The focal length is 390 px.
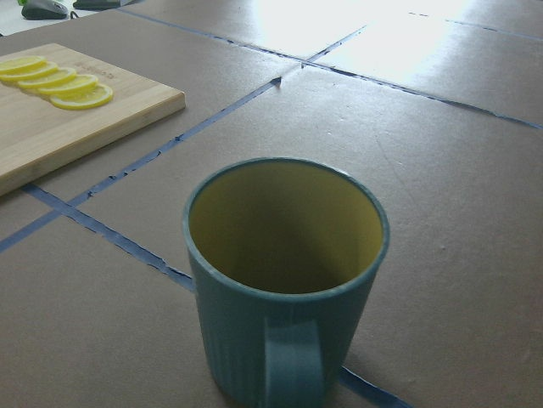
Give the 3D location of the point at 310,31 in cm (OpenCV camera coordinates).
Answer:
(6.7, -30.2, 68.1)

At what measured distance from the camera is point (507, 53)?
2.135 feet

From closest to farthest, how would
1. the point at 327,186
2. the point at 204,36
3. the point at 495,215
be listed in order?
the point at 327,186, the point at 495,215, the point at 204,36

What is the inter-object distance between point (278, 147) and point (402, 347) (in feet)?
0.719

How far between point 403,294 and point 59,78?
0.393m

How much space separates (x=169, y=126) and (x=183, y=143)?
3.8 centimetres

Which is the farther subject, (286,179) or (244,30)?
(244,30)

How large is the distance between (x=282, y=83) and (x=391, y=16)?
0.429 m

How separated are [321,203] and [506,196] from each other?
0.749 feet

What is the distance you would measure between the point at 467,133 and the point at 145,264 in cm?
35.8

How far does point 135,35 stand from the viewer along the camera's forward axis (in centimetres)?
61.2

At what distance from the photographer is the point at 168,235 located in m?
0.280

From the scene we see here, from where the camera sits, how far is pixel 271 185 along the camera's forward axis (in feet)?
0.634

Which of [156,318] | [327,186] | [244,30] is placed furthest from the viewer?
[244,30]

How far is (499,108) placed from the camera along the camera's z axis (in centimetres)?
47.8

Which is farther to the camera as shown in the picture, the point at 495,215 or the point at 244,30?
the point at 244,30

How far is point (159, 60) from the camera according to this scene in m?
0.537

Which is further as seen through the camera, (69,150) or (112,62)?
(112,62)

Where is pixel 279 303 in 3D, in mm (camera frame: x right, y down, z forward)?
(2, 31, 128)

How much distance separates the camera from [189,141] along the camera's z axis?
380 millimetres

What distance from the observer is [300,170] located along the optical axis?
189 millimetres

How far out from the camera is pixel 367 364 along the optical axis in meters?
0.213

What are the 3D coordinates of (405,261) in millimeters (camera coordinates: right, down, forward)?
(92, 38, 274)
